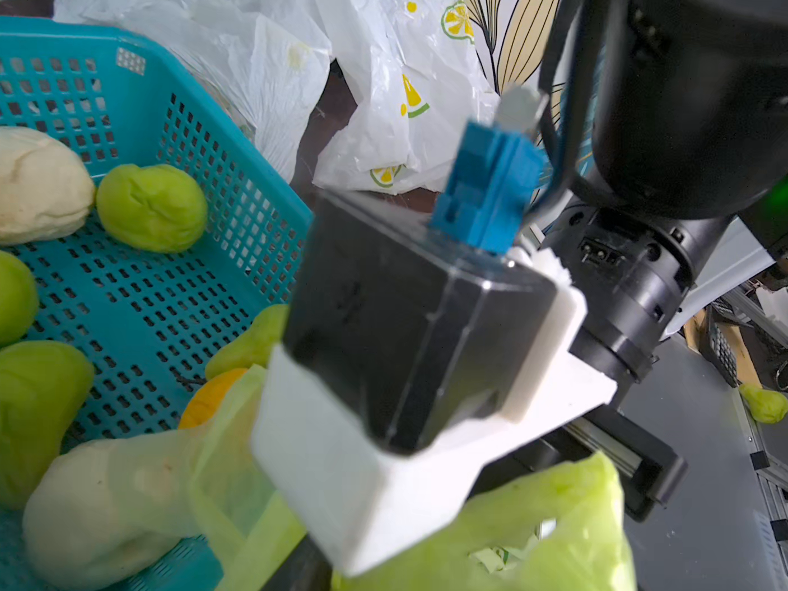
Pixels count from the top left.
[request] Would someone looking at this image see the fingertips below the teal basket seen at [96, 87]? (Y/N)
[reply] Y
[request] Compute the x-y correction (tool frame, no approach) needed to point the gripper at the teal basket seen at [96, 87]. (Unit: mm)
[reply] 285 millimeters left and 110 millimeters up
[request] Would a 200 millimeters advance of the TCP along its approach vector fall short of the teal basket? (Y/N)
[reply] Y
